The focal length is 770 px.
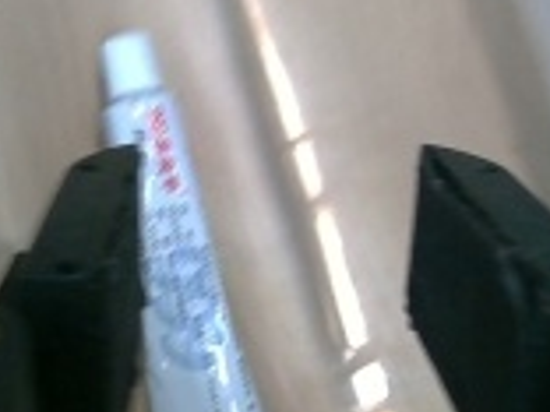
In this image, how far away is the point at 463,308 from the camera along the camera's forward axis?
3.47 inches

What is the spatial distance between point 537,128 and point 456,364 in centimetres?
15.4

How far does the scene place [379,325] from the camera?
21.7cm

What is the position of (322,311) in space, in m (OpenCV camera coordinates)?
(0.013, 0.029, 0.215)

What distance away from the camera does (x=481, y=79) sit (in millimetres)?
227

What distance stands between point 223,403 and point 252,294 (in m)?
0.030

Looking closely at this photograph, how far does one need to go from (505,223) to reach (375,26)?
150mm

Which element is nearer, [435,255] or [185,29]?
[435,255]

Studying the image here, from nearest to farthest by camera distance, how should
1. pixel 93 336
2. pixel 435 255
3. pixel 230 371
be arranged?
1. pixel 93 336
2. pixel 435 255
3. pixel 230 371

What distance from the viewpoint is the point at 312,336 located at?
0.214 metres

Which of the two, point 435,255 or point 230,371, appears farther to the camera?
point 230,371

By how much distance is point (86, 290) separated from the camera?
7.3 cm

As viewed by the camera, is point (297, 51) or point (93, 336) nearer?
point (93, 336)

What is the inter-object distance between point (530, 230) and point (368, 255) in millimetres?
136

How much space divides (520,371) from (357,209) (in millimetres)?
143

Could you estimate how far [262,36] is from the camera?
0.720ft

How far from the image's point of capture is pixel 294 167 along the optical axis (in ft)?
0.715

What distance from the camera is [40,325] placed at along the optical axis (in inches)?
2.88

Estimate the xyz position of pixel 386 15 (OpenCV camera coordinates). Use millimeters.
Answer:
(32, -56, 225)

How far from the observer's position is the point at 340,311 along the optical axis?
216mm

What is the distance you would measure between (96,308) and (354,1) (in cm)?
17.1

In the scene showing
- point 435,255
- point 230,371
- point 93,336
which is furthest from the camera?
point 230,371

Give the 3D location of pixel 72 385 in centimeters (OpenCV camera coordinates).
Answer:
(-2.0, 1.8, 7.5)
